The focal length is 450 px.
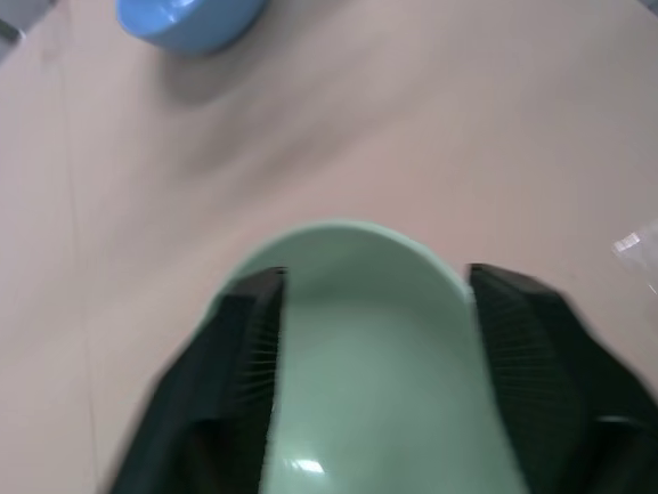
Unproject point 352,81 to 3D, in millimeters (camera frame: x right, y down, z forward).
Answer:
(15, -101, 273)

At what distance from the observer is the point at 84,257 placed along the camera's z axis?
0.386 m

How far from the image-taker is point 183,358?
0.069 m

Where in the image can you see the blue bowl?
(193, 1)

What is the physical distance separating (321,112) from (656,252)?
0.192 metres

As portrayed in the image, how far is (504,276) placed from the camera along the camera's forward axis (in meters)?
0.088

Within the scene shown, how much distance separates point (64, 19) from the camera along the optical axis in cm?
58.2

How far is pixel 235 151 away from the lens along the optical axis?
31.3 centimetres

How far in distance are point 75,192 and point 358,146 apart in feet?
1.015

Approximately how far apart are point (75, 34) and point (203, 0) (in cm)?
36.4

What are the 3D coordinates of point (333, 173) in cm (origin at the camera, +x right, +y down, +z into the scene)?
(0.3, -4.3, 26.2)

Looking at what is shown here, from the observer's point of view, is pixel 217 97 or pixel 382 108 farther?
pixel 217 97

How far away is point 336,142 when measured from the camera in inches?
10.52

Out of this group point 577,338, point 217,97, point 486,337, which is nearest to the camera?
point 577,338

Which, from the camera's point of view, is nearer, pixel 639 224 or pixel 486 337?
pixel 486 337

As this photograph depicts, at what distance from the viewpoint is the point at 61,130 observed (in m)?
0.491

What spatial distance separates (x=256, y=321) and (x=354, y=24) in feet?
0.869

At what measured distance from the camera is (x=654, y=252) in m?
0.172
